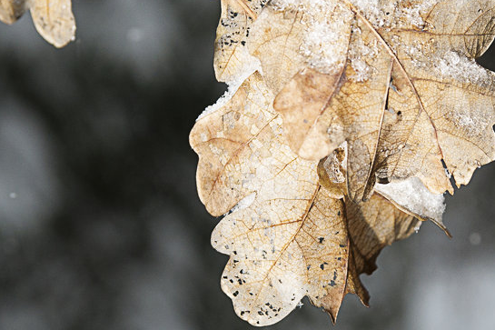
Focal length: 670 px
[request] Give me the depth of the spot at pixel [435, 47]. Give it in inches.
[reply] Looks like 6.1in.
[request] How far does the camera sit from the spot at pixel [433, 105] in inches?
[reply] Roughly 6.0in.
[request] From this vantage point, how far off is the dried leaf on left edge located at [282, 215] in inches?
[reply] Somewhere near 6.5in.
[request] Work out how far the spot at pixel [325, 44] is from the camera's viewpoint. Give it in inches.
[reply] I'd estimate 5.9in.
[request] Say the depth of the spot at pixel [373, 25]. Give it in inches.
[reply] Close to 6.0in.
